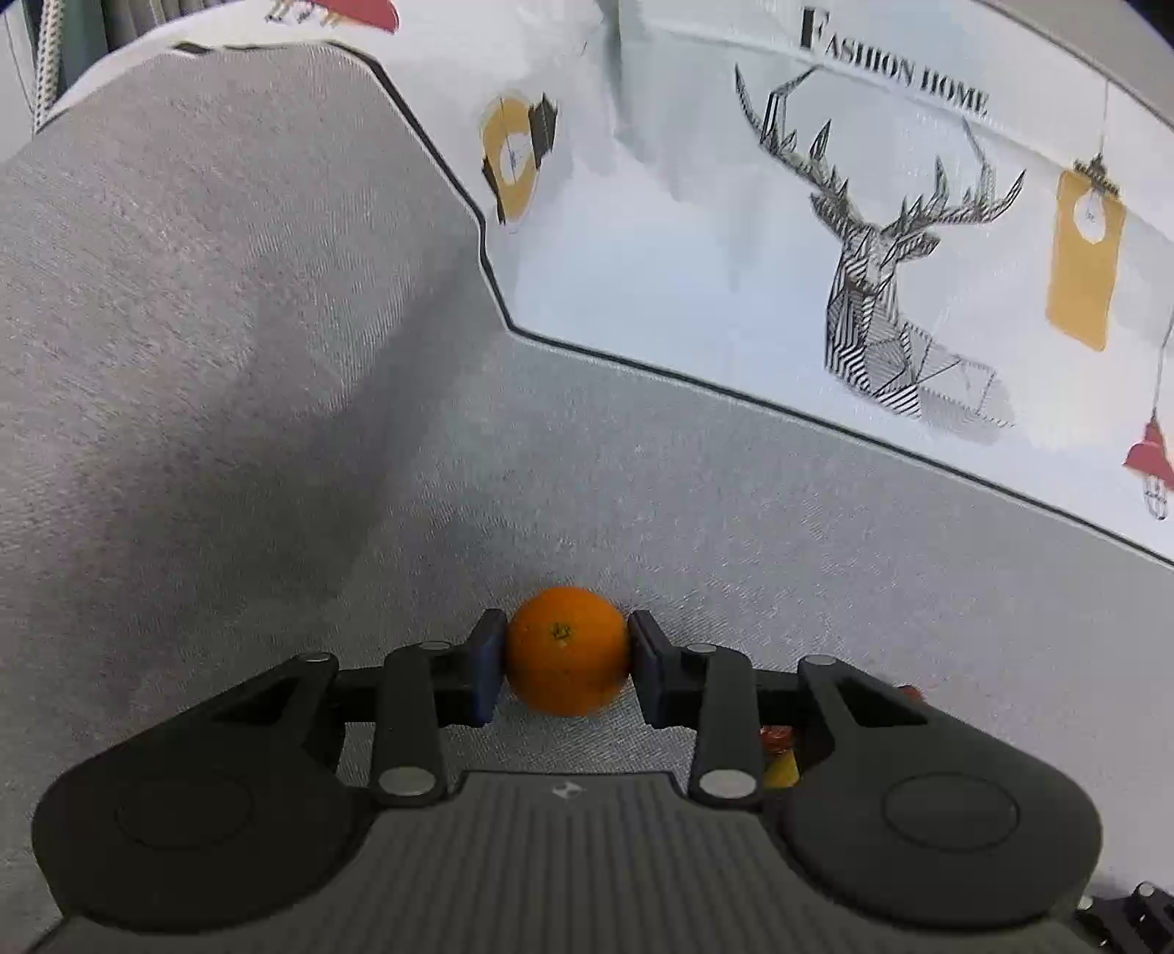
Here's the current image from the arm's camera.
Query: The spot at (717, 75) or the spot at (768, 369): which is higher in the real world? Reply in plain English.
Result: It's the spot at (717, 75).
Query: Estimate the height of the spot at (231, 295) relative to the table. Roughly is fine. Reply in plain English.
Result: It's 11 cm up.
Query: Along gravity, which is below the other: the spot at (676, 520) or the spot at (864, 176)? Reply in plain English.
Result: It's the spot at (676, 520).
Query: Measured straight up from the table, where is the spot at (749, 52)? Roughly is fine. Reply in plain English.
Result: Its height is 11 cm.
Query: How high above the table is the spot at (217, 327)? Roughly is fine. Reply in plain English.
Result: Its height is 11 cm.
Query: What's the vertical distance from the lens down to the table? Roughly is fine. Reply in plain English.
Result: The camera is at 18 cm.
